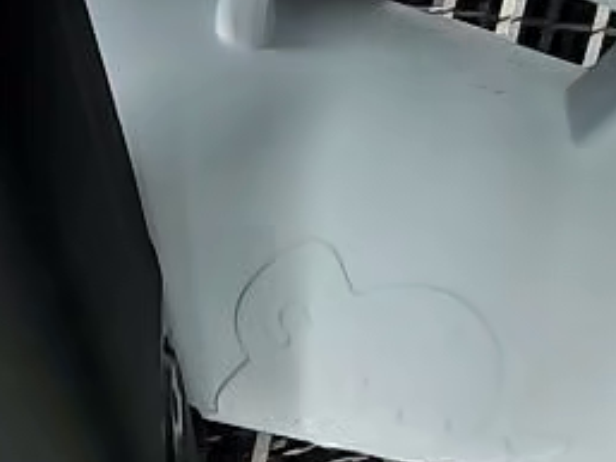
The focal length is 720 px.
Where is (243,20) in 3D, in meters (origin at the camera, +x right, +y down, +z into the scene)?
(-0.008, -0.027, 0.091)

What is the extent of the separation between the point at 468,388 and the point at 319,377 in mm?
22

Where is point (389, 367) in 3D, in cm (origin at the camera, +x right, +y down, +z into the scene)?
(1.1, 1.9, 10.8)

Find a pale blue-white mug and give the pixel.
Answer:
[466,231]

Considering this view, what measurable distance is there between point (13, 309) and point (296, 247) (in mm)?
47

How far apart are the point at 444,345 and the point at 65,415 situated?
5.8 centimetres

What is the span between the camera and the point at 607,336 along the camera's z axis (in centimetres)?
11.6

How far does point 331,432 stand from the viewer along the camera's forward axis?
0.112 m

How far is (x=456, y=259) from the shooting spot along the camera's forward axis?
105mm

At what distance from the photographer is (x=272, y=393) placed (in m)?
0.106

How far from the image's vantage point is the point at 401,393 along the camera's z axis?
0.110 metres

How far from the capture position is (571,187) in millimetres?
110

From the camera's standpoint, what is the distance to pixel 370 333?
0.105m

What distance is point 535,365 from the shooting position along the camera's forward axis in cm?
11.3
